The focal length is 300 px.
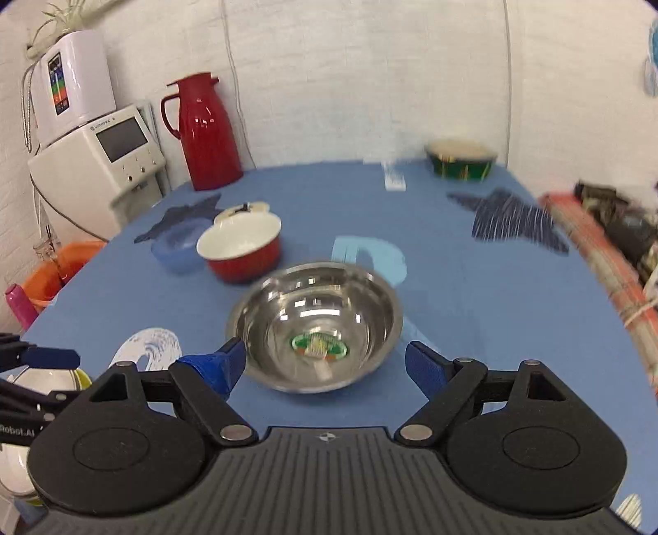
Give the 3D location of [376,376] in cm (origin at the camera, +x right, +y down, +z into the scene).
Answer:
(4.0, 9.0, 24.1)

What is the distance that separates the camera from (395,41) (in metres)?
0.538

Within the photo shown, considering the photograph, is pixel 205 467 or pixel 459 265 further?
pixel 459 265

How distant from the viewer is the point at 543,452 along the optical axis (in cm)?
4.1

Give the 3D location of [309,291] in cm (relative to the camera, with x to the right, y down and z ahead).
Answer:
(-1.8, 2.3, 29.9)

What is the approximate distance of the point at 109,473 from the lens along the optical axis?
3.5cm

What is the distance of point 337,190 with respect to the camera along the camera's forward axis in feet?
1.881

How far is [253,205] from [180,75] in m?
0.484

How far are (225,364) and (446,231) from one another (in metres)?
0.376

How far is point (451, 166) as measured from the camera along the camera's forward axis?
54.7cm

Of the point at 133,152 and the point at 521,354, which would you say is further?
the point at 133,152

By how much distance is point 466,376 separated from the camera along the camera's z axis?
0.079m

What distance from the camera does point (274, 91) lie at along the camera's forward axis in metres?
0.653

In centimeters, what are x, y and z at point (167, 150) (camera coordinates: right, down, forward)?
(-48.1, -35.1, 78.0)

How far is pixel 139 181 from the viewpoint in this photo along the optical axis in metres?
0.681

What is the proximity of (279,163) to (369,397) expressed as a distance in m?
0.677

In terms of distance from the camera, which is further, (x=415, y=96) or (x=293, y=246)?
(x=415, y=96)

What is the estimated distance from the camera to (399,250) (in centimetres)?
38.4

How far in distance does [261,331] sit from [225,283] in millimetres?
125

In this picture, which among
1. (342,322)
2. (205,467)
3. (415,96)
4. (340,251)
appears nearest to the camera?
(205,467)

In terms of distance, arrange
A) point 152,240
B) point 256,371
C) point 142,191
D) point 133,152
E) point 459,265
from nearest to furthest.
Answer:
point 256,371 → point 459,265 → point 152,240 → point 133,152 → point 142,191

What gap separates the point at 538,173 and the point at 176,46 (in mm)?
1019

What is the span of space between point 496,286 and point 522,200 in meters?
0.271
